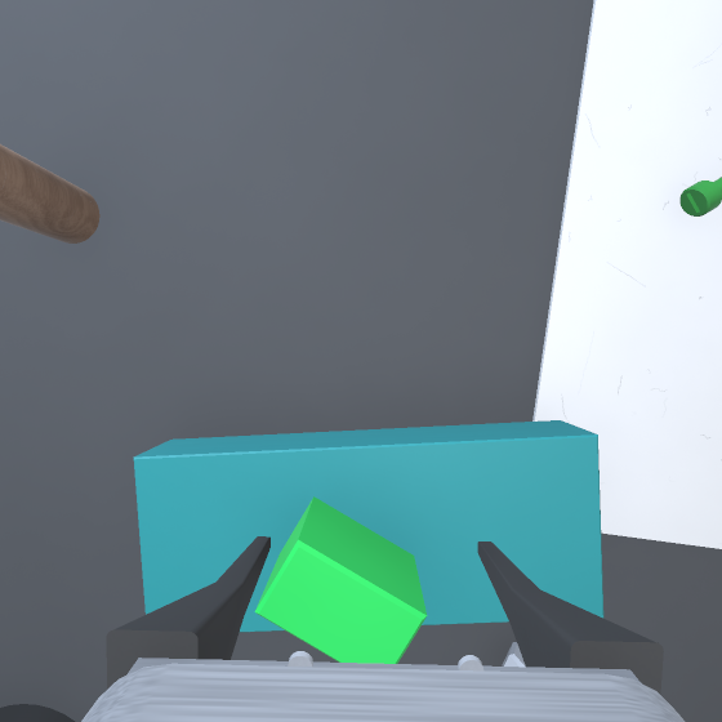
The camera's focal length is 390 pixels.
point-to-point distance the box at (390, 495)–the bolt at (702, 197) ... 20.1 centimeters
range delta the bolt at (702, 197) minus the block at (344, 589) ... 5.3 centimeters
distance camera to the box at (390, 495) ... 16.8 centimeters
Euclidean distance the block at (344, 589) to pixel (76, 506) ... 16.9 centimeters
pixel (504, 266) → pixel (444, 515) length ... 12.6 centimeters
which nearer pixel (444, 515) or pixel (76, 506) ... pixel (444, 515)
